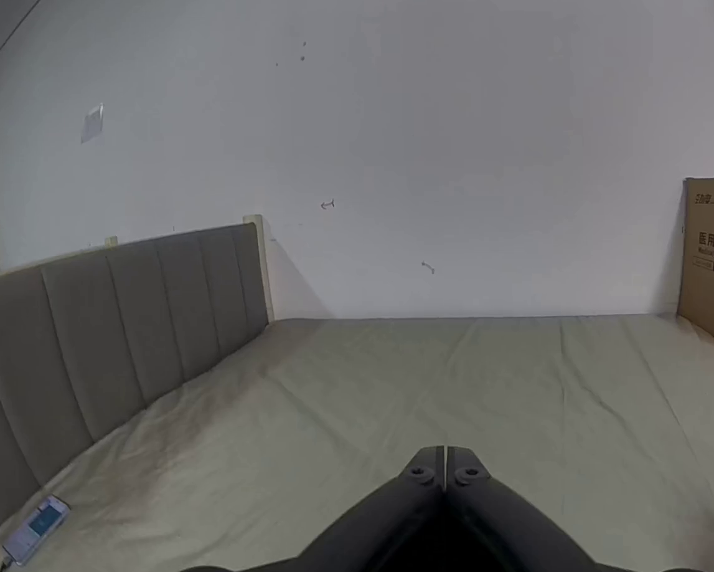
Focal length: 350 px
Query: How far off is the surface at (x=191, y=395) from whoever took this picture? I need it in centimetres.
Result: About 74.3 centimetres from the camera.
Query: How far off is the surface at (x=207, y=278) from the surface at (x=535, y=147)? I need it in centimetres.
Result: Looks like 104.7 centimetres.
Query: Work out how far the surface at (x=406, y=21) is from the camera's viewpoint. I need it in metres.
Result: It's about 0.971 metres away.
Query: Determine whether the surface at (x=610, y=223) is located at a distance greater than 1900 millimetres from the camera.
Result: no
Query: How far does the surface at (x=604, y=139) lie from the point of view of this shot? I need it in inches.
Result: I'd estimate 34.4 inches.
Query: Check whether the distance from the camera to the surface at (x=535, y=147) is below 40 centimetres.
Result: no
